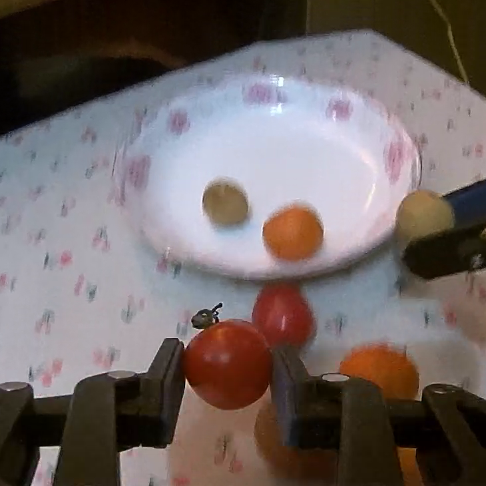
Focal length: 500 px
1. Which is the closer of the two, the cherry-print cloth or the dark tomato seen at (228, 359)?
dark tomato
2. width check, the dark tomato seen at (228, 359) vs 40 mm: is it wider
no
